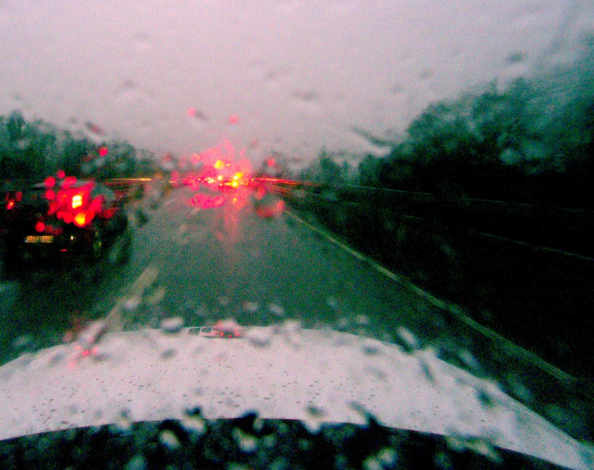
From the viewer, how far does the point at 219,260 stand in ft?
23.1

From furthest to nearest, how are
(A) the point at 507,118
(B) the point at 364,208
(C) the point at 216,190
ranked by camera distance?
(C) the point at 216,190
(A) the point at 507,118
(B) the point at 364,208

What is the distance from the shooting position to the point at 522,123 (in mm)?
11703

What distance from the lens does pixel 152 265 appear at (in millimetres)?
6388

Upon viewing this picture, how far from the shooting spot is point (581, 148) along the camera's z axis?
9143 millimetres

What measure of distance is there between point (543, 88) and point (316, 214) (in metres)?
7.26

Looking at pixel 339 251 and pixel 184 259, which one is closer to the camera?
pixel 184 259

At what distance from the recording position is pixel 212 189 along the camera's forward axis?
34.5 meters

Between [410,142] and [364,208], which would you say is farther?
[410,142]

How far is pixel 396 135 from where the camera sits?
15.8 metres

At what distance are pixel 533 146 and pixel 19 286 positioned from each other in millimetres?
10732

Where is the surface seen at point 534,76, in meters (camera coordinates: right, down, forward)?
(6.08, -4.15, 11.48)

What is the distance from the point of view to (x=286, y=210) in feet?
55.7

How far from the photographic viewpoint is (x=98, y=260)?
6739mm

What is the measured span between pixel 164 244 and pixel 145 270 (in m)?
2.43

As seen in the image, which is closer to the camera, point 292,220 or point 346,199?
point 346,199

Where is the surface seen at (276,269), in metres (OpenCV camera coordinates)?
(-0.37, 0.54, 6.72)

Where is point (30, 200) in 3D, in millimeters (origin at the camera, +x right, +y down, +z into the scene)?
(-3850, -438, 5217)

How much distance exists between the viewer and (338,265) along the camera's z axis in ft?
23.0

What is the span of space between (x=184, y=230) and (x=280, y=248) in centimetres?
370

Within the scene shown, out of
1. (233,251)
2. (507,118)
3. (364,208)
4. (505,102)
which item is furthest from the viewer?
(505,102)

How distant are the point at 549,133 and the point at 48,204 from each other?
10479mm

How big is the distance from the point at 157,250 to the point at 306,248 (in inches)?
121
